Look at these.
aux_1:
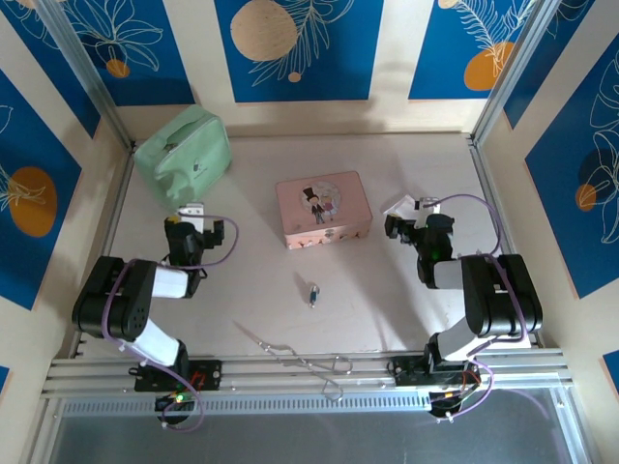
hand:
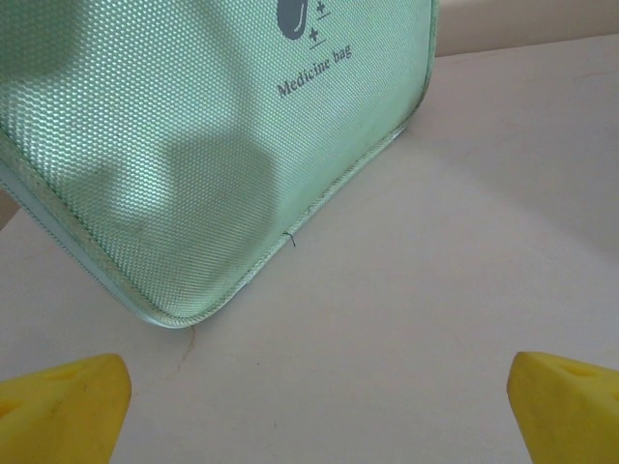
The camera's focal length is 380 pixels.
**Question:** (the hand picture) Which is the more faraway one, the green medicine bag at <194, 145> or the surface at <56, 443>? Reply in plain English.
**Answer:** The green medicine bag at <194, 145> sits farther back.

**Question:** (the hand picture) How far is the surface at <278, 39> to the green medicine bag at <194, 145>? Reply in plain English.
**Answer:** My estimate is 5.8 centimeters.

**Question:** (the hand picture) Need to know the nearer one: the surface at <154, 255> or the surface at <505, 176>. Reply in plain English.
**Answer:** Looks like the surface at <154, 255>.

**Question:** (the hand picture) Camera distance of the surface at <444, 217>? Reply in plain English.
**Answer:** About 22.5 centimeters from the camera.

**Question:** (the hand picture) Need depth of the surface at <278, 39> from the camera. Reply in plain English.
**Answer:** Around 16.2 centimeters.

